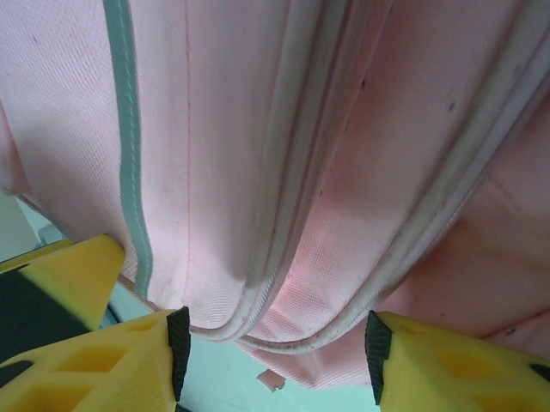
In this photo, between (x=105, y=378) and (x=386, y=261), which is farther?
(x=386, y=261)

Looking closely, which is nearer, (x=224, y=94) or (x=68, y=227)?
(x=224, y=94)

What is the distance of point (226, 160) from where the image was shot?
0.098 m

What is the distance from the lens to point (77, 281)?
131mm

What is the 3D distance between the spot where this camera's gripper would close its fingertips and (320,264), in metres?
0.025

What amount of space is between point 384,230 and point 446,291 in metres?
0.025

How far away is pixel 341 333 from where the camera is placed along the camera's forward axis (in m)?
0.116

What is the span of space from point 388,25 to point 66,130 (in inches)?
5.43

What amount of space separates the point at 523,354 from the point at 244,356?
10.08 inches

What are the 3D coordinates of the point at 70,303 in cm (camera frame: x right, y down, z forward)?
(-7.6, 3.7, 12.6)

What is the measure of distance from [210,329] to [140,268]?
0.040 metres

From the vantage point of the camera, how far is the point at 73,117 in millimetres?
142

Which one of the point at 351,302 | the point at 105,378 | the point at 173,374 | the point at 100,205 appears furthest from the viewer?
the point at 100,205

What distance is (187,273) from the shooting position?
0.429 feet

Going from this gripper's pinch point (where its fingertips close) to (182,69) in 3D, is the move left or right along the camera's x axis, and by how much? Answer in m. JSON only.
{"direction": "left", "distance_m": 0.026}

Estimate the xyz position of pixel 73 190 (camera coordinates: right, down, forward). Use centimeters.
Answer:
(-9.6, -0.7, 16.1)

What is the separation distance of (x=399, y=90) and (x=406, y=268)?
4.7cm

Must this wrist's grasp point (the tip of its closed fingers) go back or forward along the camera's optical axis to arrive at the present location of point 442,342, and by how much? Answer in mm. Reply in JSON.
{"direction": "back", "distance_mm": 21}

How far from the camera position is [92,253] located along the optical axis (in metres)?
0.142

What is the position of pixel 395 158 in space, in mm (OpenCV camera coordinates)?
(30, -12, 82)

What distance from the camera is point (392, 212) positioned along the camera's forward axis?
87 mm

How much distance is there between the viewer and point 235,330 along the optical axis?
0.133 m

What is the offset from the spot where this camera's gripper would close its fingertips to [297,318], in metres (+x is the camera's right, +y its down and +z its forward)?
(0.008, 0.009, 0.032)

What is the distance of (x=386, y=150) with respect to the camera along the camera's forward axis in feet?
0.272

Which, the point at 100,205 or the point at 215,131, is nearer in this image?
the point at 215,131

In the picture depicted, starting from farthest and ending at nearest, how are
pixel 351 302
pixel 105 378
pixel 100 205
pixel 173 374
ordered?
pixel 100 205 → pixel 351 302 → pixel 173 374 → pixel 105 378

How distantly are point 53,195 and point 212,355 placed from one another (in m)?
0.226
